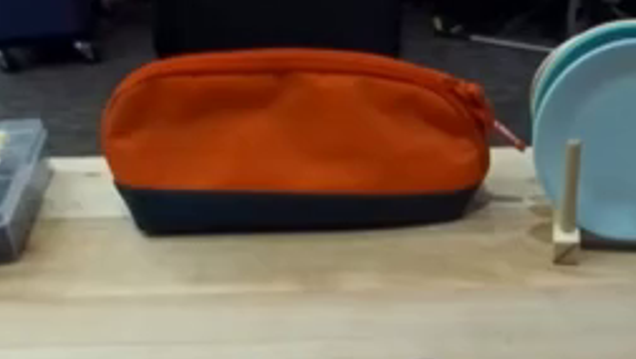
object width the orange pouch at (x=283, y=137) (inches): 4.2
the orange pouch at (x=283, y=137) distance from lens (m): 0.549
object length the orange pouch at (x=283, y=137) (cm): 23.1
